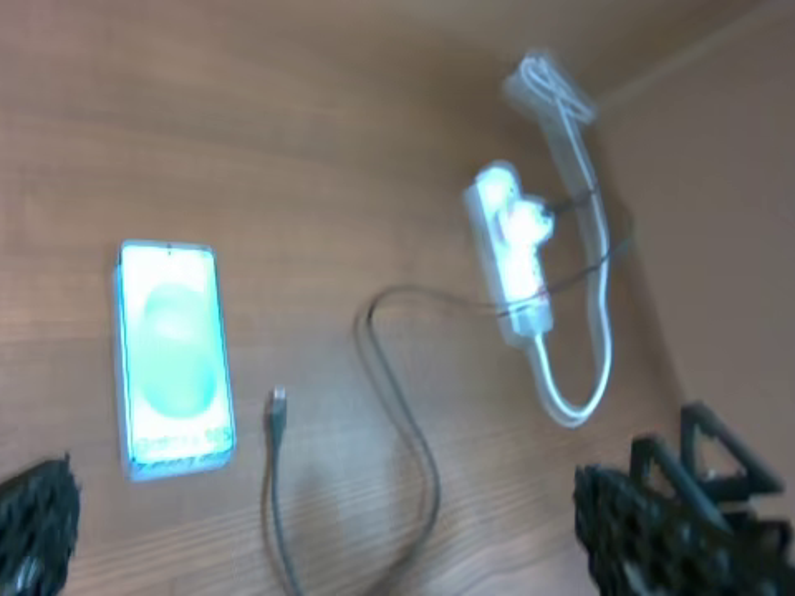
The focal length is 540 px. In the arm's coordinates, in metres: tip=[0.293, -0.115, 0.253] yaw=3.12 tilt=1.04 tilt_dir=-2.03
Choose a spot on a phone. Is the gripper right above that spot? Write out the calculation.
Phone: pixel (176, 396)
Going straight down, the gripper lands at: (44, 530)
Error right in the image ~ 0.061 m
Error up in the image ~ 0.084 m
Image right, in the arm's axes = (cos(yaw), sin(yaw)) = (cos(3.12), sin(3.12)) = (-1.000, 0.022)
Image up, in the arm's axes = (-sin(yaw), cos(yaw)) = (-0.022, -1.000)
Move = error right * image right + error up * image up = 0.061 * (-1.000, 0.022) + 0.084 * (-0.022, -1.000) = (-0.063, -0.083) m
New position = tip + move = (0.293, -0.115) + (-0.063, -0.083) = (0.230, -0.198) m
Length of the move = sqrt((-0.063)**2 + (-0.083)**2) = 0.104 m
Lined up (within 0.02 m)? 0.104 >= 0.02, so no
